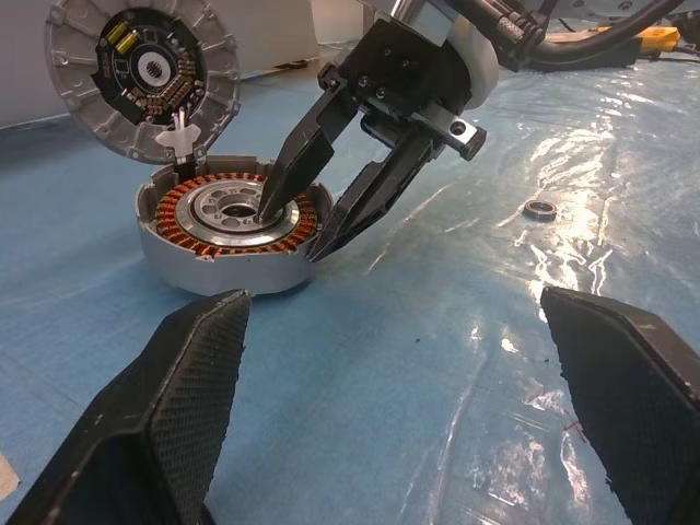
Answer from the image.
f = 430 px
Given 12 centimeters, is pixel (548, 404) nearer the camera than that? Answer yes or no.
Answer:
no
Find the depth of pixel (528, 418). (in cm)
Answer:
Maybe 15.3 centimeters.
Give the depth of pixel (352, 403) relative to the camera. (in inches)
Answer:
I'd estimate 6.1 inches.
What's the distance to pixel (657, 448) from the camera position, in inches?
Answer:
It's roughly 2.5 inches from the lens.
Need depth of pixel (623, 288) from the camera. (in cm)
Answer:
22.2 centimeters, roughly.
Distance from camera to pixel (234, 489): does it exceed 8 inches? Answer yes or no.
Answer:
no
